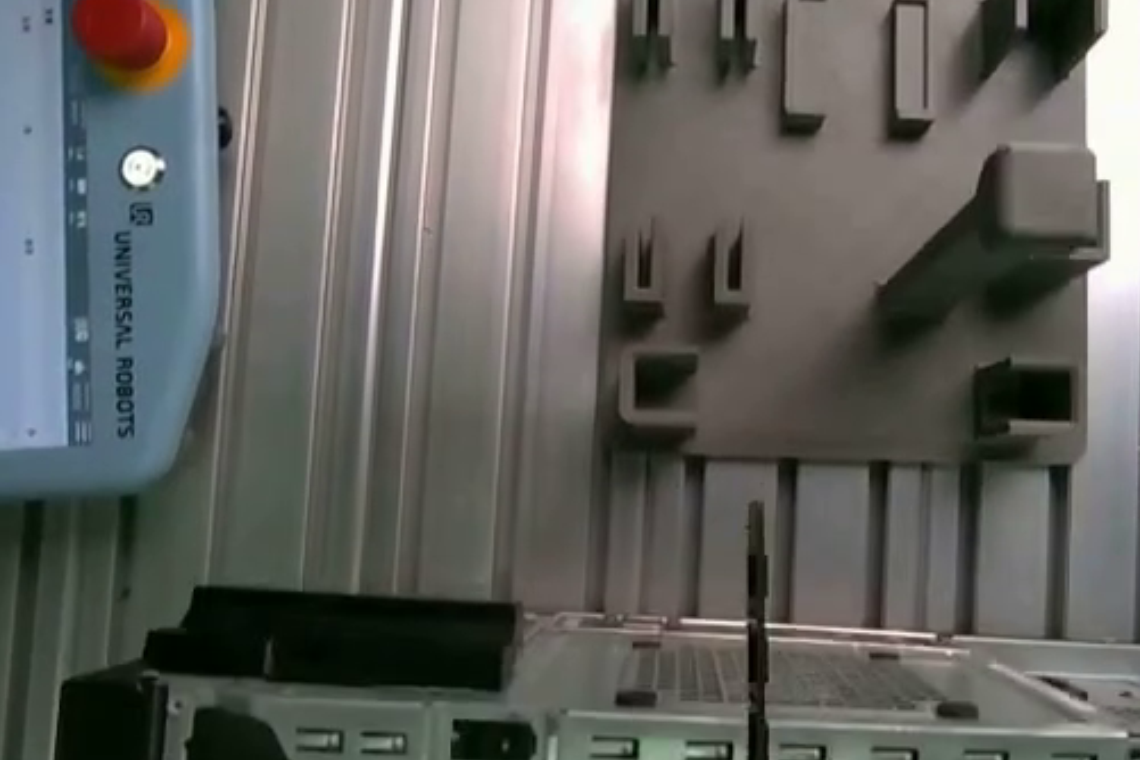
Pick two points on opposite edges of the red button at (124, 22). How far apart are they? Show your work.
Actual size ≈ 2.8 cm
Edges: (92, 55), (147, 0)
Size in pixels = sqrt((147 - 92)^2 + (55 - 0)^2) = 78 px
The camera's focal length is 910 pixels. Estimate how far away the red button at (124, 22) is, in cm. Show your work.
Depth = focal length * actual size / size in pixels = 910 * 2.8 / 78 = 32.7 cm
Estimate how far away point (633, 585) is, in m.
0.38
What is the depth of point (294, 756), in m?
0.21
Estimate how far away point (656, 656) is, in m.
0.30
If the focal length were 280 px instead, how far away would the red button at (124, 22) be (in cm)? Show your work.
Depth = focal length * actual size / size in pixels = 280 * 2.8 / 78 = 10.1 cm
